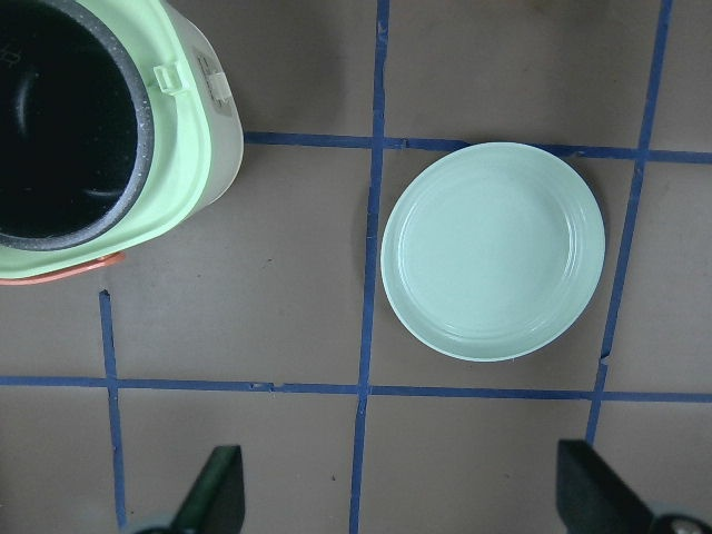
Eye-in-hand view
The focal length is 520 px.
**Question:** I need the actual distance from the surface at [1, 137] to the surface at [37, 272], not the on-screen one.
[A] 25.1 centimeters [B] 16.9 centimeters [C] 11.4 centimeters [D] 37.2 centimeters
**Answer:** C

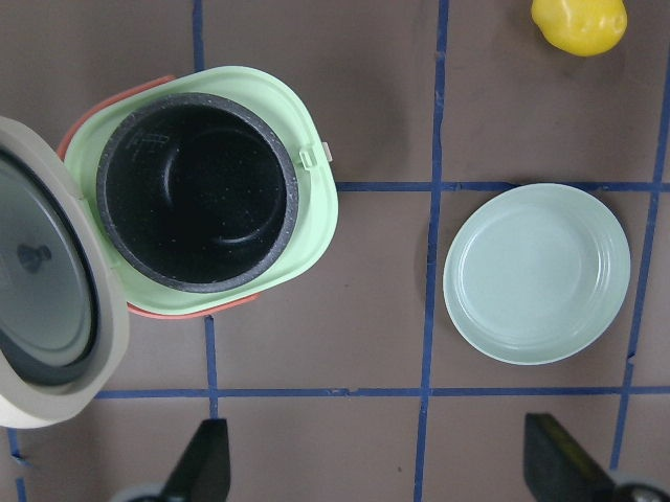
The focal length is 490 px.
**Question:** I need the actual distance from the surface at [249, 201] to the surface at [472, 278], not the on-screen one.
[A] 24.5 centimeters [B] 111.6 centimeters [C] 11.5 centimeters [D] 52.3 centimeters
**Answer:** A

